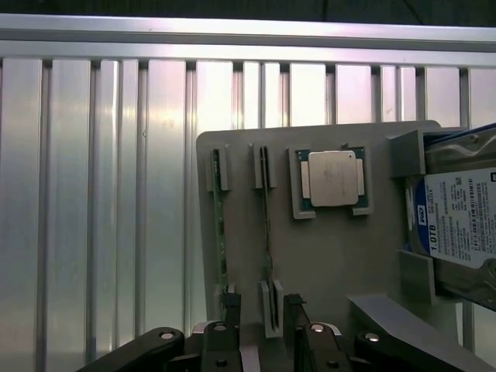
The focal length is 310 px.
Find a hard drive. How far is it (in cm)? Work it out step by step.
Location: (450, 201)
Edges: (451, 136), (451, 293)
Size in the image = 293 - 136 = 157 px
Actual size ≈ 10.3 cm
Distance from the camera = focal length × actual size / size in the image = 310 × 10.3 / 157 = 20.3 cm
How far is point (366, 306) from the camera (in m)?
0.229
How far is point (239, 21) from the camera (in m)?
0.257
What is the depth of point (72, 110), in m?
0.249
